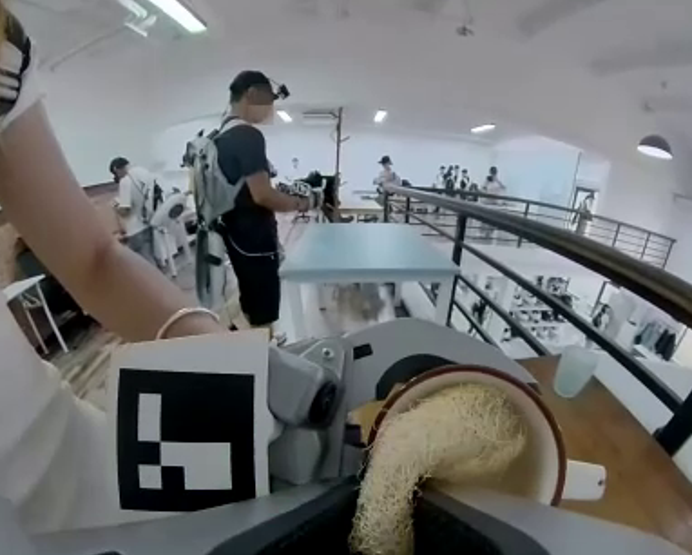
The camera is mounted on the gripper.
> From the white cup at [557, 443], how far is the loofah brush at [442, 427]?
a) 0.029 m
b) 0.054 m
b
> Let me know the depth of point [384, 363].
a) 0.072 m
b) 0.121 m
b
> Who's farther from the camera here, point [468, 360] or the loofah brush at [442, 427]?
a) the loofah brush at [442, 427]
b) point [468, 360]
b
> Has the white cup at [557, 443] got more than 0.2 m of space between it and the camera?
a) Yes
b) No
b
> Can you measure point [229, 517] to point [468, 360]?
a) 0.165 m
b) 0.118 m
c) 0.324 m
d) 0.231 m
b
> Is it point [477, 428] or point [229, 517] that's closer to the camera?
a) point [229, 517]
b) point [477, 428]
a
> How far does point [314, 263] lie from the point of view of this shot?
a) 0.489 m
b) 0.778 m
c) 1.967 m
d) 1.237 m
d
